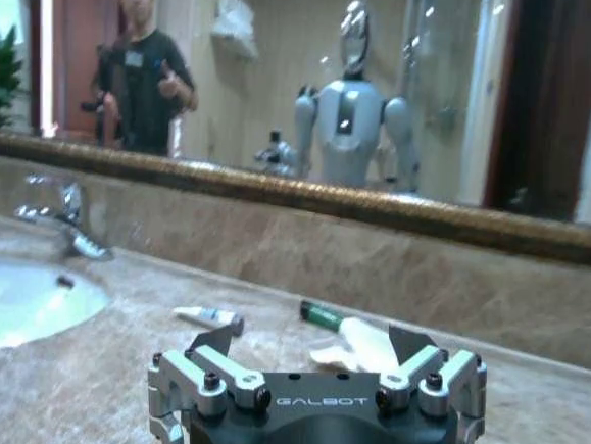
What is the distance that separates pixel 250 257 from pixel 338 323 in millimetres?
231

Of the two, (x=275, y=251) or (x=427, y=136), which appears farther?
(x=427, y=136)

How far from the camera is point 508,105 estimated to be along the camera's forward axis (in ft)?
4.997

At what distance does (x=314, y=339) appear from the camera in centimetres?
52.0

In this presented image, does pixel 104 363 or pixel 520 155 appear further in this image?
pixel 520 155

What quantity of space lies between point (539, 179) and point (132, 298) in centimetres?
155.1

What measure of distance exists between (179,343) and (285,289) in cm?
26.4

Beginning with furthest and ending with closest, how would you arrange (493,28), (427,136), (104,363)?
1. (427,136)
2. (493,28)
3. (104,363)

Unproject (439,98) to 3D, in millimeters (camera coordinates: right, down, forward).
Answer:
(1202, -773, 2765)

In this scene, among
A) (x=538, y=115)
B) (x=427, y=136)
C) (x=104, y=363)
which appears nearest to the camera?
(x=104, y=363)

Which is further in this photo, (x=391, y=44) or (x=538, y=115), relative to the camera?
(x=391, y=44)

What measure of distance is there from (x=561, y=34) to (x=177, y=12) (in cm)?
219.5

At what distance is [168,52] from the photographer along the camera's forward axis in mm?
1746

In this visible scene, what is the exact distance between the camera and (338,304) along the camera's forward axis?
650 millimetres

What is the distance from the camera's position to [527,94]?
149.2cm

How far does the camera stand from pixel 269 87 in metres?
3.224

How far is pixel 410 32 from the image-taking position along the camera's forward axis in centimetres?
276.2

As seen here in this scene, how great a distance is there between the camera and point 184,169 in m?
0.709

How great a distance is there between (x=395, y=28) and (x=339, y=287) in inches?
108.83

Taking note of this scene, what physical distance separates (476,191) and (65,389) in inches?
84.68

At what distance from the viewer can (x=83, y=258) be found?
0.703 metres

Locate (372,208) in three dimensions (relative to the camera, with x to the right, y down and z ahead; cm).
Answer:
(14.2, -1.8, 61.5)

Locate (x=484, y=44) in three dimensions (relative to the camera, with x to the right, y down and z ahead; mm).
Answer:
(1151, -812, 2015)
